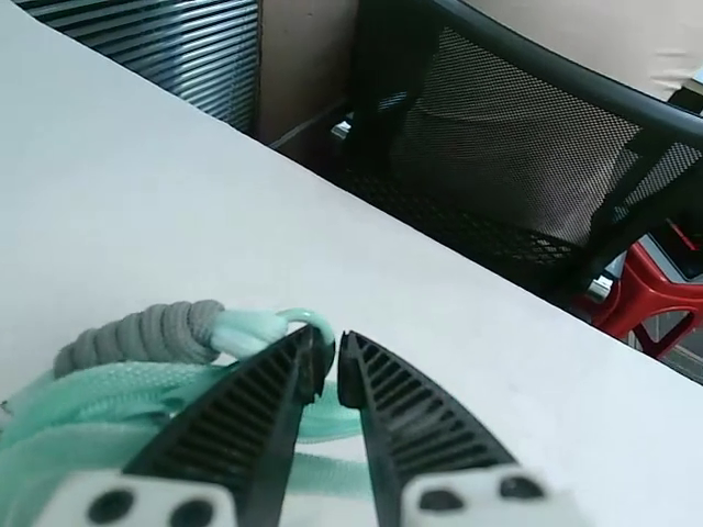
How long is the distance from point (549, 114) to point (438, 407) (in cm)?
57.2

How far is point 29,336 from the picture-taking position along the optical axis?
32.1 cm

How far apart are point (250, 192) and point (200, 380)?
339mm

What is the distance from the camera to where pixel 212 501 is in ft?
0.25

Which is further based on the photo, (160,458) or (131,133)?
(131,133)

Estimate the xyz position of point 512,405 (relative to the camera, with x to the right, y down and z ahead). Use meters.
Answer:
(0.128, 0.115, 0.385)

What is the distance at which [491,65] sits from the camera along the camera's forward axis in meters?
0.58

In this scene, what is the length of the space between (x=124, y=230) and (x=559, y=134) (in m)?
0.50

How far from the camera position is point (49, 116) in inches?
17.72

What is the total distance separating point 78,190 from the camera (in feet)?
1.33

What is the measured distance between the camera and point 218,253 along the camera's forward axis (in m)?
0.40

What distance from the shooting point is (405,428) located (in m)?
0.10

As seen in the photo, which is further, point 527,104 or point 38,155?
point 527,104

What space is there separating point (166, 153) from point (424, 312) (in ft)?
0.90

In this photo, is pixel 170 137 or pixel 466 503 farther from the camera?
pixel 170 137

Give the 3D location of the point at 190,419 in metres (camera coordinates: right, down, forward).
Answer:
(-0.030, 0.031, 0.095)

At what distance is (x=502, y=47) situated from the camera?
21.77 inches
